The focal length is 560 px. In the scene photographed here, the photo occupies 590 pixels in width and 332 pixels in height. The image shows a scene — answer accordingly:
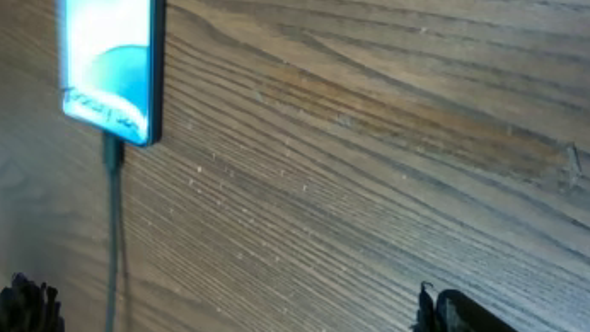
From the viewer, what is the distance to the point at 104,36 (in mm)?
285

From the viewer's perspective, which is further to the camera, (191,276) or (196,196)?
(191,276)

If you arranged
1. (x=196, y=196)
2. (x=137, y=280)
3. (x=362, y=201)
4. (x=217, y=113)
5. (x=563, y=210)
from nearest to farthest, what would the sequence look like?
(x=563, y=210) < (x=362, y=201) < (x=217, y=113) < (x=196, y=196) < (x=137, y=280)

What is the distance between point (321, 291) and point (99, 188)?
165 mm

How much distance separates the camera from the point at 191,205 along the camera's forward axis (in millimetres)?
295

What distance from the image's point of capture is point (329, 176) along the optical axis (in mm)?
237

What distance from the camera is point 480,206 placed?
0.204m

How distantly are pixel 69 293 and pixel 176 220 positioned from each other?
157mm

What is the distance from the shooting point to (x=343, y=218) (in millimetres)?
240

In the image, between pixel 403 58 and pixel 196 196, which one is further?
pixel 196 196

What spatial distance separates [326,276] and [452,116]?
0.097m

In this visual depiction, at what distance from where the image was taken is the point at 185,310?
0.326m

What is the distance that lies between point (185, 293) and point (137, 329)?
66 mm

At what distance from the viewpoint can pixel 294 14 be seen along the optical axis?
22.3 cm

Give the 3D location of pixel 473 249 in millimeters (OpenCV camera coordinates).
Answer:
(64, 30, 210)

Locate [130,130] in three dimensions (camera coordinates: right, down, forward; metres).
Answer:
(-0.089, -0.019, 0.293)

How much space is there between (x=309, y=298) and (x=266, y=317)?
33 millimetres

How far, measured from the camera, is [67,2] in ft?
0.972

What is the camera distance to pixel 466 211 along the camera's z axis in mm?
207

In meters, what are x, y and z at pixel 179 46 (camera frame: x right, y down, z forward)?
(-0.057, -0.059, 0.266)

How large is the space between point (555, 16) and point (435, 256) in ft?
0.319

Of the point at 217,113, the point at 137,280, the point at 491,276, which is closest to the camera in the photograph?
the point at 491,276

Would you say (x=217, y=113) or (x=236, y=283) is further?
(x=236, y=283)
